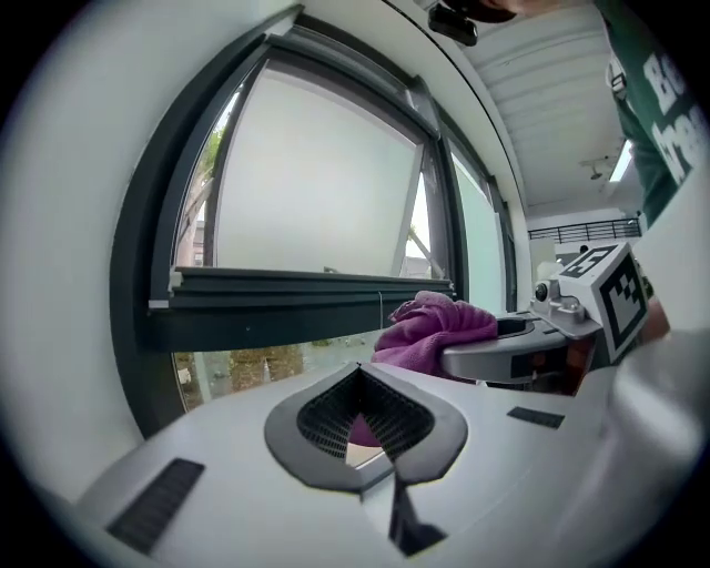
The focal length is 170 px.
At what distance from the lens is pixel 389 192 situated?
2.278ft

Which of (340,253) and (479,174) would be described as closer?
(340,253)

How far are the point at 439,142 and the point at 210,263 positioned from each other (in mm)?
1075

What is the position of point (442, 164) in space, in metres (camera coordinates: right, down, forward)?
(0.397, -0.547, 0.632)

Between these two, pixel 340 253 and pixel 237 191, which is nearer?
pixel 237 191

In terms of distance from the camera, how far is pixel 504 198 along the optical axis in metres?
2.089

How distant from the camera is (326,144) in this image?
0.498 metres

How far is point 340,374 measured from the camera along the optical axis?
3.63 inches

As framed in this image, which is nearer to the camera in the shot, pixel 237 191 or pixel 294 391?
pixel 294 391

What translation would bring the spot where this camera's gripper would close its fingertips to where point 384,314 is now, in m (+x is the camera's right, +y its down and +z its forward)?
(0.061, 0.024, 0.291)

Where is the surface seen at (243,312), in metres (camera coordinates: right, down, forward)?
(-0.176, 0.046, 0.232)

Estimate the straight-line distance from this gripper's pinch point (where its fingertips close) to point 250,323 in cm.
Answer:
21.9

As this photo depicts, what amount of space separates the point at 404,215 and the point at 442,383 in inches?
32.14

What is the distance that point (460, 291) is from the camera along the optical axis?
60.8cm

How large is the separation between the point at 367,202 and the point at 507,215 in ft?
10.100

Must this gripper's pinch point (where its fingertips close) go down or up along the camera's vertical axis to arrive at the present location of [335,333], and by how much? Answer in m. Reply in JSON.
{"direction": "down", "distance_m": 0.049}

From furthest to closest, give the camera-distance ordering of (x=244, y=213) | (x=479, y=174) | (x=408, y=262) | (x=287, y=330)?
(x=479, y=174), (x=408, y=262), (x=244, y=213), (x=287, y=330)

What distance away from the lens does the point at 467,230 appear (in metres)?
0.992

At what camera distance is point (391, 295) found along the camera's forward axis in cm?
39.5

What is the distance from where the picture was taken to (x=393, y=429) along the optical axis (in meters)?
0.072

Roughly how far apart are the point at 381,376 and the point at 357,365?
19 mm

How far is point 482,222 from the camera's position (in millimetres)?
1235

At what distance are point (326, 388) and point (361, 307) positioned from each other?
288 mm

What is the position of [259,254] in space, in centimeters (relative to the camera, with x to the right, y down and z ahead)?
(-30.3, -8.8, 47.8)

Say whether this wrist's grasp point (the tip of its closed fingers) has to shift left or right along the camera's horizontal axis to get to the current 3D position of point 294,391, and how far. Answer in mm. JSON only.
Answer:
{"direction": "left", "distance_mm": 38}

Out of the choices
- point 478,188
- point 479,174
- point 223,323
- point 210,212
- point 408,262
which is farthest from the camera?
point 479,174

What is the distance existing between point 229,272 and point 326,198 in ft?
1.480
